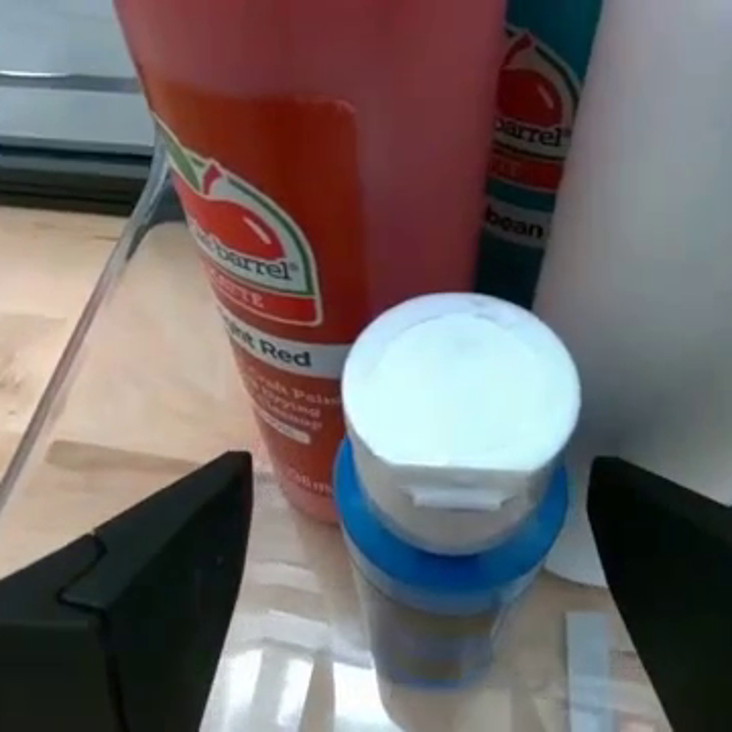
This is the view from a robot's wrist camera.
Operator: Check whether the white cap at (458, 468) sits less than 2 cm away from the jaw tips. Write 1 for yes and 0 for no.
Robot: 0
